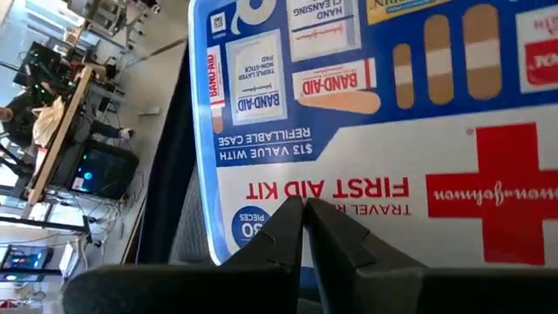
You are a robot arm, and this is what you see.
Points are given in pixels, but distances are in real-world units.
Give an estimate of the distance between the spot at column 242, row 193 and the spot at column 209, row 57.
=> Approximately 0.06 metres.
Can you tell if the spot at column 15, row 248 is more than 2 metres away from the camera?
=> Yes.
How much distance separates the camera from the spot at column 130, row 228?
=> Approximately 2.55 metres.
